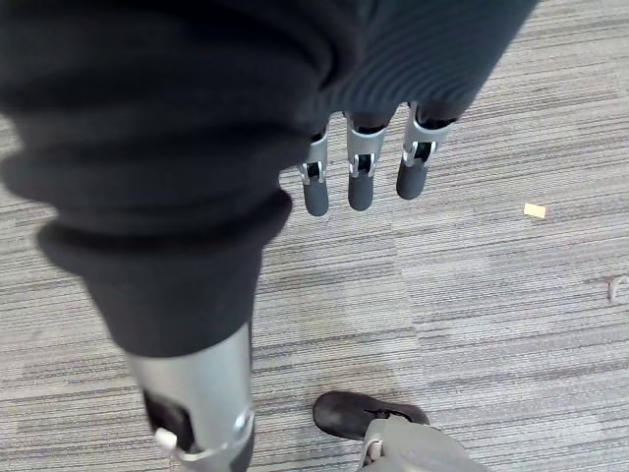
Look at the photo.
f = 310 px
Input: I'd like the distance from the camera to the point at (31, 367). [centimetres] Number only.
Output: 57.9
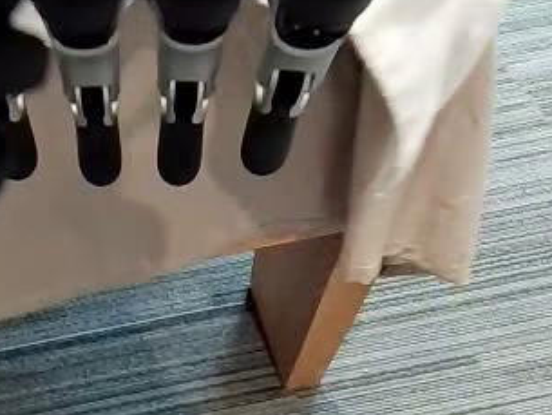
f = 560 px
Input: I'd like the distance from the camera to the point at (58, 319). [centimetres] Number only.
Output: 60.9
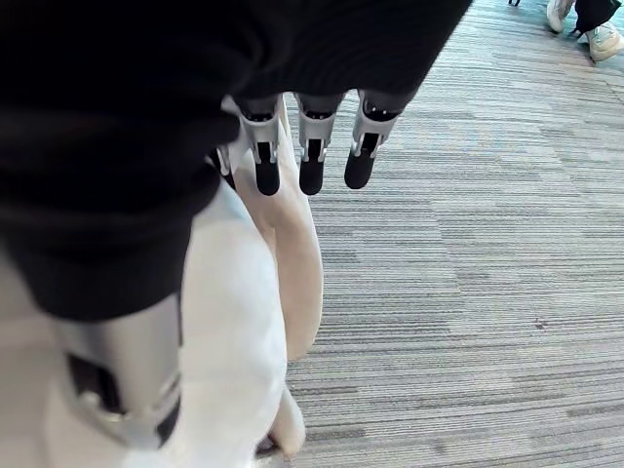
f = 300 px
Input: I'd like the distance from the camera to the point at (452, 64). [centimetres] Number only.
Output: 104.8
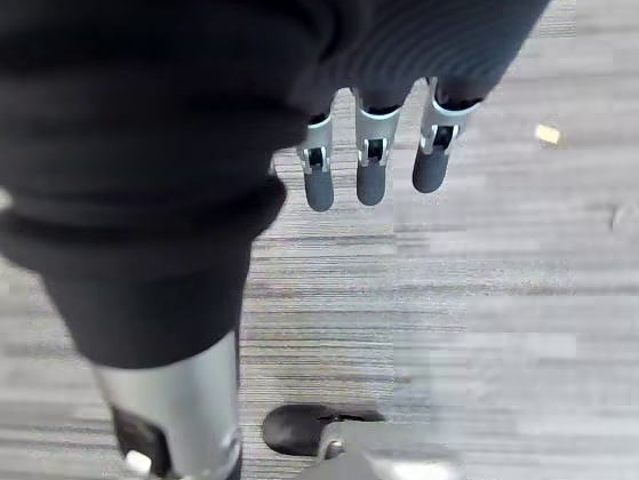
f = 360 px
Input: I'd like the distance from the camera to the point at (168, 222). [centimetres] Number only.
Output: 6.0
